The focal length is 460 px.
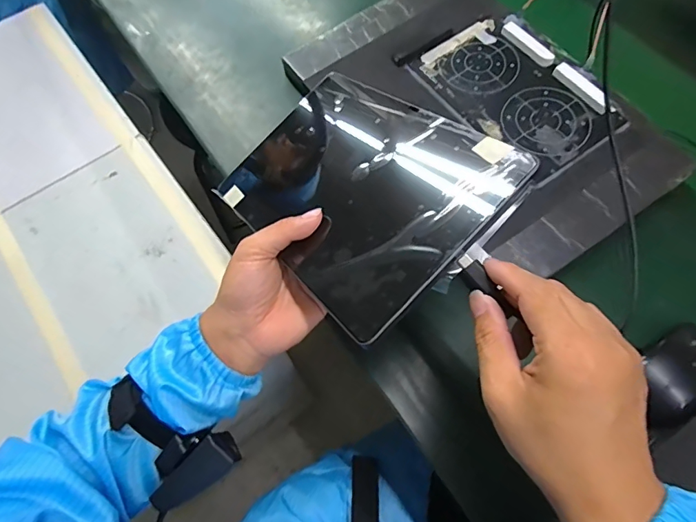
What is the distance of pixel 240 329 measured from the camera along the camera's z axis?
1.166 feet

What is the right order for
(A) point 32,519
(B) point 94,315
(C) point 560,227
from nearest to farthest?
(A) point 32,519 → (C) point 560,227 → (B) point 94,315

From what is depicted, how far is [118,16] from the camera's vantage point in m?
0.615

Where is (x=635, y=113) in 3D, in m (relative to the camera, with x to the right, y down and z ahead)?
(0.296, -0.152, 0.469)

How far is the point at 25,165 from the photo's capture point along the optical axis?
705 mm

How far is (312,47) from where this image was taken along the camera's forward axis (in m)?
0.540

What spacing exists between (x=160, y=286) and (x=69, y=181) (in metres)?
0.225

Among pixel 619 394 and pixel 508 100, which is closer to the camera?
pixel 619 394

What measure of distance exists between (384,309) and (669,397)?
0.272 meters

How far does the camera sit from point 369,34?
1.787 feet

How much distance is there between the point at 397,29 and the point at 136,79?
100.4 centimetres

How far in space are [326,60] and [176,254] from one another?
0.310 m

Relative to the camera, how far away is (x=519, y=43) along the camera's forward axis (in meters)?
0.516

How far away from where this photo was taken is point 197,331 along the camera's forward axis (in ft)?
1.205

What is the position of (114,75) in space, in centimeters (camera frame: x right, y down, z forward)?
(-62.9, -50.0, 122.7)

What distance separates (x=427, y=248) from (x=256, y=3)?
0.489 meters

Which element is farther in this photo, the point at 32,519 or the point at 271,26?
the point at 271,26

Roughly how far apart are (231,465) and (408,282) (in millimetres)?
210

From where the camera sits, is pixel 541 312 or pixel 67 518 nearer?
pixel 541 312

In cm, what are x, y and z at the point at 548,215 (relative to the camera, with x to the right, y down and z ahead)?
(19.4, -4.4, 44.1)

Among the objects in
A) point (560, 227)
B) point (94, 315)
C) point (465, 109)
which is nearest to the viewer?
point (560, 227)

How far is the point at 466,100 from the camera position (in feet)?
1.625

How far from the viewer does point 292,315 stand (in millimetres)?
369
